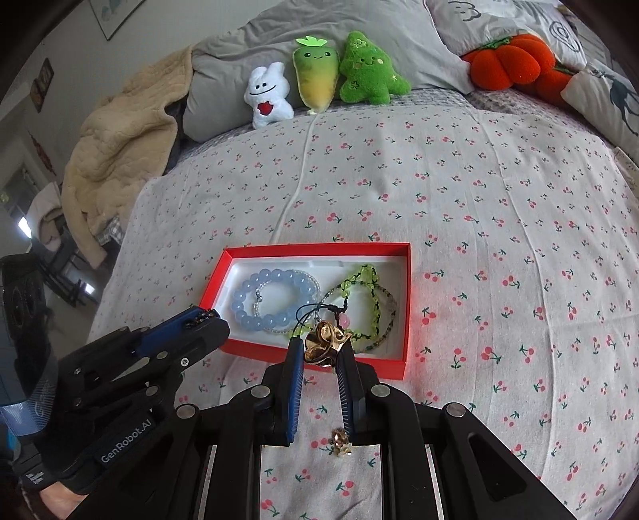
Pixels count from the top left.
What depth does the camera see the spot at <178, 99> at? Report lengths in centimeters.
55.3 cm.
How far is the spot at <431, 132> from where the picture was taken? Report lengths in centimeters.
28.9 cm.
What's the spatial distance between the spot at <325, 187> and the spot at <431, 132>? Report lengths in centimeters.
18.5 cm.
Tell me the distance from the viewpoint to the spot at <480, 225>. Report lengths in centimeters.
21.8 cm.
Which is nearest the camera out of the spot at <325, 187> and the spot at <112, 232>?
The spot at <325, 187>.
